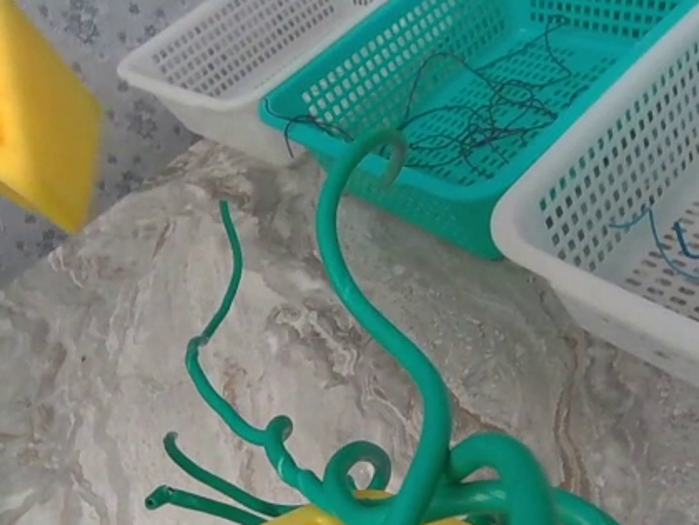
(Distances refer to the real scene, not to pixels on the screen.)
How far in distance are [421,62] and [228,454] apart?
16.32 inches

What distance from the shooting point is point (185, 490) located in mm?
441

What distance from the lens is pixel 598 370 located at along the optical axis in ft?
1.344

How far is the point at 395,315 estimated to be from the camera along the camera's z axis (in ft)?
1.612

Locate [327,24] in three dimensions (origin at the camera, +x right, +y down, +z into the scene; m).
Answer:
(-0.030, -0.312, 0.859)

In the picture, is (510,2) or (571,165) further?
(510,2)

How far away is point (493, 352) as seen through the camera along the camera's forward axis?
443 millimetres

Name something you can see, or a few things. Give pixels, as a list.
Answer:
- green cables (426, 379)

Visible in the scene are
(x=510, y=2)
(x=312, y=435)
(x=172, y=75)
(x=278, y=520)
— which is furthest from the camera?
(x=172, y=75)

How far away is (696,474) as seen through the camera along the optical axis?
0.350 m

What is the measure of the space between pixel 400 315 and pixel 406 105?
0.253 metres

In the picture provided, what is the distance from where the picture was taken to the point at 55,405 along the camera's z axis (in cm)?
53.7

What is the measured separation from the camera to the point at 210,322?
54.2 cm

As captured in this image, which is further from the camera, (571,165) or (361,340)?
(361,340)

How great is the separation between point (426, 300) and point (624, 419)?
164 millimetres

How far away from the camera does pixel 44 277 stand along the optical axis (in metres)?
0.670

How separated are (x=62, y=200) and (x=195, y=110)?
0.556 m

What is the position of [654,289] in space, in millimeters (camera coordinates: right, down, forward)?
(202, 18, 430)
